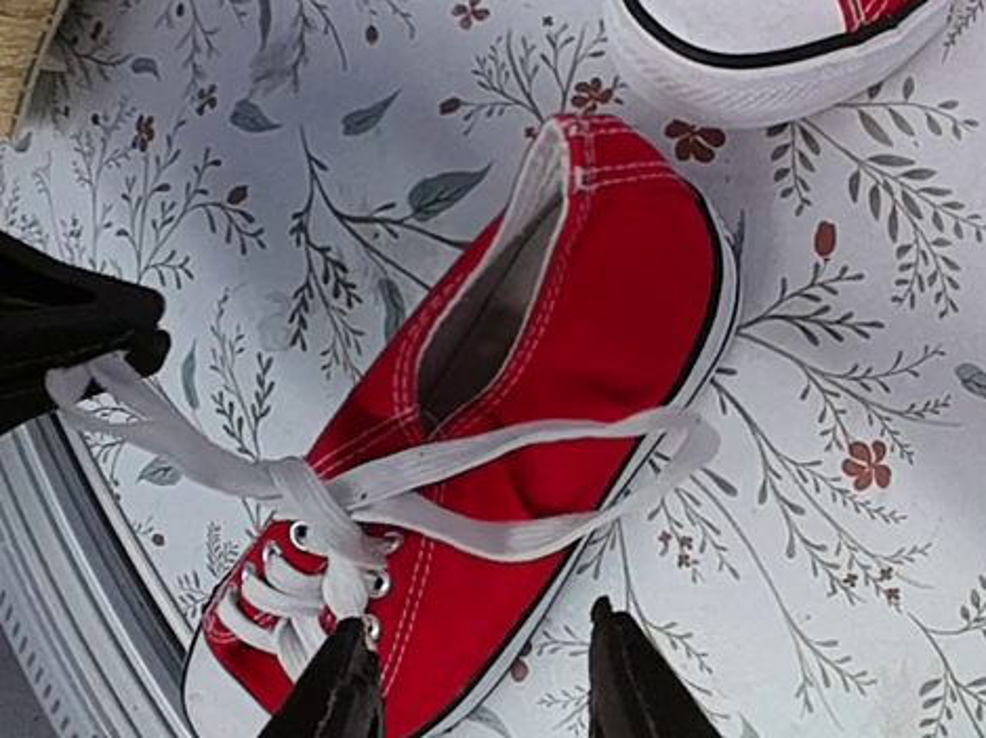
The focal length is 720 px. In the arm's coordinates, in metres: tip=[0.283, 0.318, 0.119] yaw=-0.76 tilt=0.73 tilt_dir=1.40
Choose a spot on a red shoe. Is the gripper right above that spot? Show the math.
Red shoe: at (551, 362)
Spot straight below the gripper: (657, 513)
Gap right in the image ≈ -0.015 m
Gap up in the image ≈ 0.042 m
Image right, in the arm's axes = (cos(yaw), sin(yaw)) = (cos(-0.76), sin(-0.76)) = (0.725, -0.689)
Image up, in the arm's axes = (-sin(yaw), cos(yaw)) = (0.689, 0.725)
Move = gap right · image right + gap up · image up = -0.015 · (0.725, -0.689) + 0.042 · (0.689, 0.725) = (0.018, 0.041) m
Goal = tip + move = (0.283, 0.318) + (0.018, 0.041) = (0.301, 0.359) m
Length of the move = √(0.018² + 0.041²) = 0.045 m
Lined up (within 0.02 m)? 0.045 ≥ 0.02, so no
